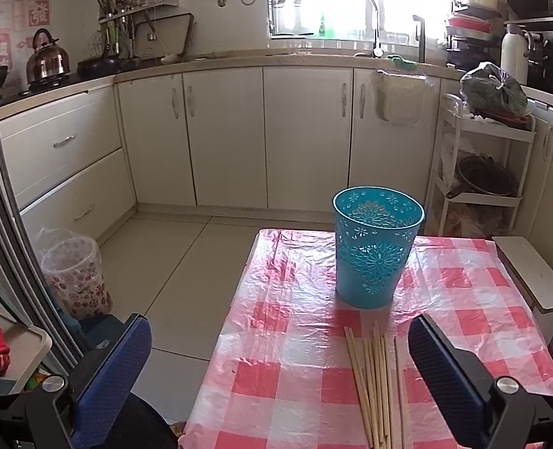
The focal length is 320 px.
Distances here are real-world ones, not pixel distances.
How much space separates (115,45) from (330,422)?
81.18 inches

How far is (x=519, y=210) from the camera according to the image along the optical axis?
1039 millimetres

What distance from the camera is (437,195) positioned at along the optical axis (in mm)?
1214

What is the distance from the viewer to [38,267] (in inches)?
24.76

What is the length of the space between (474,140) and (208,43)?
1.51 metres

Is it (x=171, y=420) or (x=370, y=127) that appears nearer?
(x=171, y=420)

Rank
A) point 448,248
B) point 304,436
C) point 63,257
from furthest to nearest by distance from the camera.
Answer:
point 63,257
point 448,248
point 304,436

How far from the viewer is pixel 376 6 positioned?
4.490 feet

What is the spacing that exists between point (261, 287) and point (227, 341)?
0.414ft

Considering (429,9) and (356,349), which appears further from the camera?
(429,9)

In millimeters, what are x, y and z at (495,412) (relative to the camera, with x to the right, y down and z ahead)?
(55, 48, 56)

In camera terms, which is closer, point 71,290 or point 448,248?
point 448,248

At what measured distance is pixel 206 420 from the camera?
1.016ft

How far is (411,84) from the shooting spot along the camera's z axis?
3.288 feet

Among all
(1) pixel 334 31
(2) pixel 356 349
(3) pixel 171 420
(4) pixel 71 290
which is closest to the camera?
(2) pixel 356 349

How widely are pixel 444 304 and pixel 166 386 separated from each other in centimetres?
75.1

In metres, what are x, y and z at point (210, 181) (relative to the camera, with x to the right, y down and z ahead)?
(-0.319, -0.209, 1.512)

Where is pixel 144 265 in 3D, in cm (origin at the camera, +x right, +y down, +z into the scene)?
(-56.5, 17.4, 128.5)

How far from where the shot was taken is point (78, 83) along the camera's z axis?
1070 mm

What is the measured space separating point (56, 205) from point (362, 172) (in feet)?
4.24

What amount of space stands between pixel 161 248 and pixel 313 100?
0.93m

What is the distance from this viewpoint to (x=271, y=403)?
33.8cm

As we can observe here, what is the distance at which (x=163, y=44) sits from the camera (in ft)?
5.14
